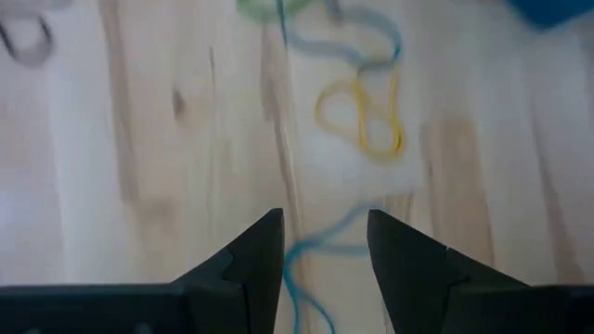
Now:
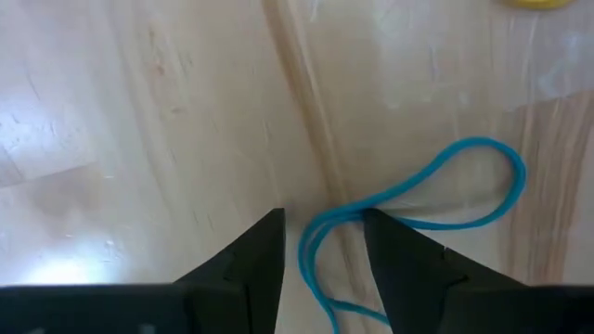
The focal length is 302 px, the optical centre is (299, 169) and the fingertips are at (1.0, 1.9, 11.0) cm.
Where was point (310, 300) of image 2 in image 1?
[283, 292]
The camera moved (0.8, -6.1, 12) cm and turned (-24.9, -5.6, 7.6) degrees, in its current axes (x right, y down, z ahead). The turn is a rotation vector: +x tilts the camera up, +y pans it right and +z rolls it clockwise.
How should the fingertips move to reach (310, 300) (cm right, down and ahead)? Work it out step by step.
Same point in image 1: (283, 292)
Lens distortion: small
With the camera's turn undone = (283, 292) rotated by (24.9, 5.6, -7.6) degrees = (320, 154)
Disparity in y = 154 − 300 = -146 px
Pixels from centre = 154 − 169 = -15 px
Depth = (focal length × move down − pixels from centre × move ahead) / disparity = (302 × (-6.1) − (-15) × 12) / (-146) = (-1842.2 − (-180)) / (-146) = -1662.2 / (-146) = 11.4 cm
Right of the camera = (x − centre x) × depth / focal length = (310 − 299) × 11.4 / 302 = 0.4 cm
Down from the camera = (y − centre y) × depth / focal length = (300 − 169) × 11.4 / 302 = 4.9 cm
From the fingertips = (right, down, depth) − fingertips = (0.4, 4.9, 11.4) − (1.0, 1.9, 11.0) = (-0.6, 3.0, 0.4) cm
Between the fingers? no
